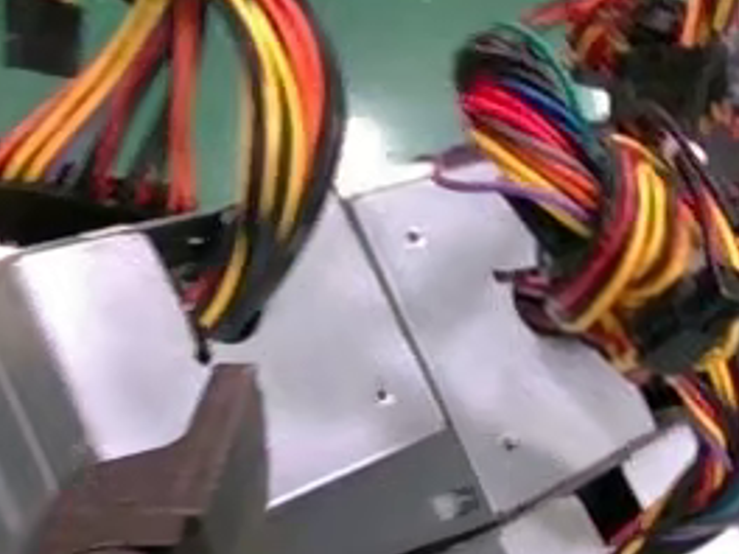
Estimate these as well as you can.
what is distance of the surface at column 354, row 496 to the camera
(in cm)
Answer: 29.2 centimeters
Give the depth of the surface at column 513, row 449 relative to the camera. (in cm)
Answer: 28.6 centimeters
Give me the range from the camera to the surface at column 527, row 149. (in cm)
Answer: 29.6 centimeters
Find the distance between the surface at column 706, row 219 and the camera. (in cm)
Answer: 30.1 centimeters
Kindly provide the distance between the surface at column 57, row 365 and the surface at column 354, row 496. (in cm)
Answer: 8.8 centimeters
